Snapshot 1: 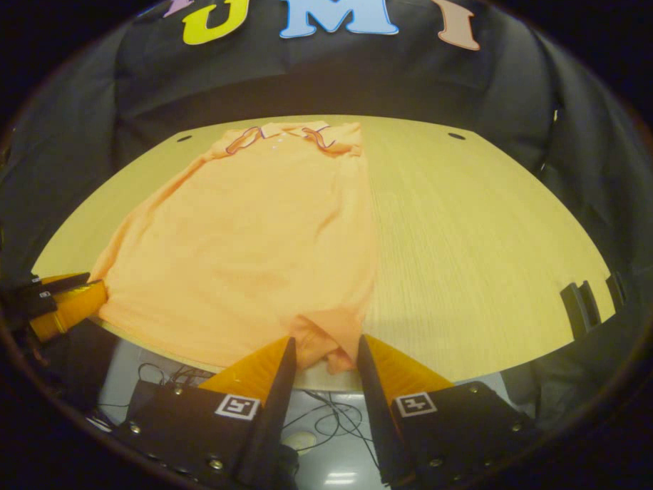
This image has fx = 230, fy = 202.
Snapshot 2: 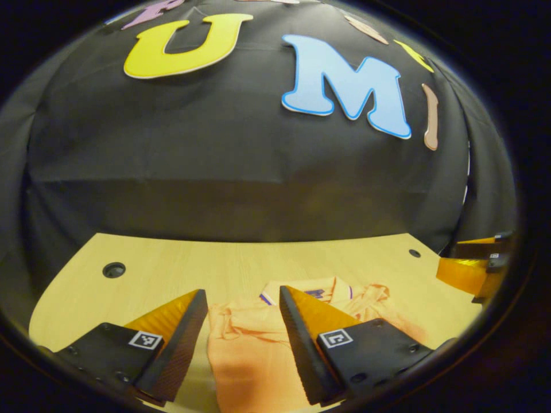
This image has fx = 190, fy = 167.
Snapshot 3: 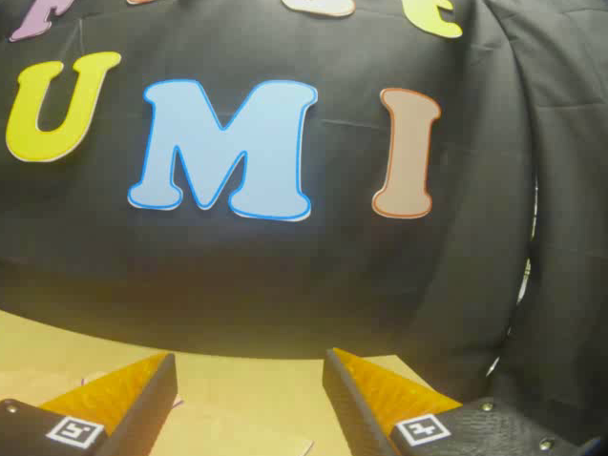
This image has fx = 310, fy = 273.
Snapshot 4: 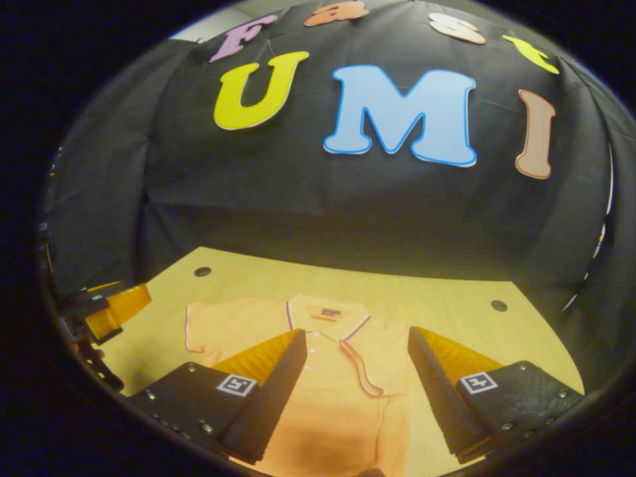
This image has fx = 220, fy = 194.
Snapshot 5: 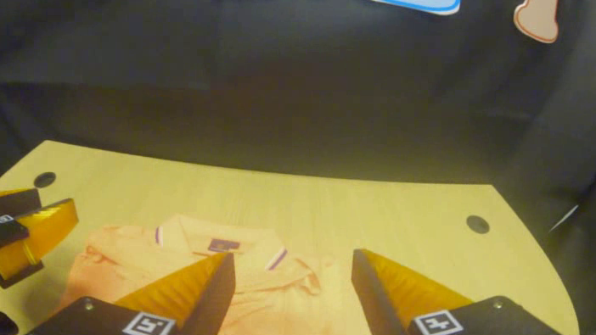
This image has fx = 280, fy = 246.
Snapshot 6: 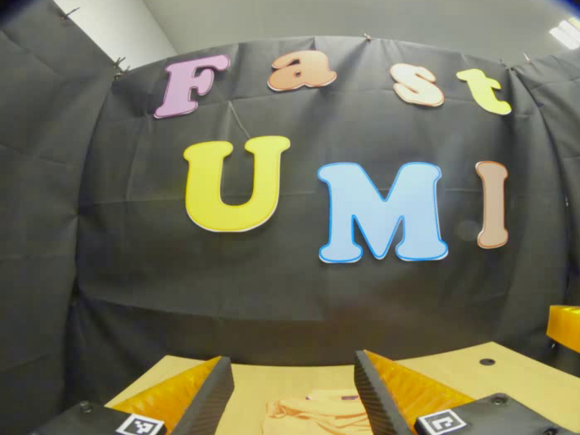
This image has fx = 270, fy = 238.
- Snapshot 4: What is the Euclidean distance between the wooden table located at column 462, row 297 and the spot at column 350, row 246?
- 0.335 m.
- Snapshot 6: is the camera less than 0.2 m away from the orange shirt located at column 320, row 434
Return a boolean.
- False
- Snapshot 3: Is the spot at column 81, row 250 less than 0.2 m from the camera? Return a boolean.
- False
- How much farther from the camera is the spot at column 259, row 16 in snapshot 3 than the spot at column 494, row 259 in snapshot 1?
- 0.364 m.
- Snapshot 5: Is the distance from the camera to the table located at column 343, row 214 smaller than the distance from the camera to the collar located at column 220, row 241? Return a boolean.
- False
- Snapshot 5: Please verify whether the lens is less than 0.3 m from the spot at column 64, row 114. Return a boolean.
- False
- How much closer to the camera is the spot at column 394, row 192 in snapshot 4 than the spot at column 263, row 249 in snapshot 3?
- 0.116 m.
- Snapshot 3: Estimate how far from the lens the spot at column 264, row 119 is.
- 0.550 m.
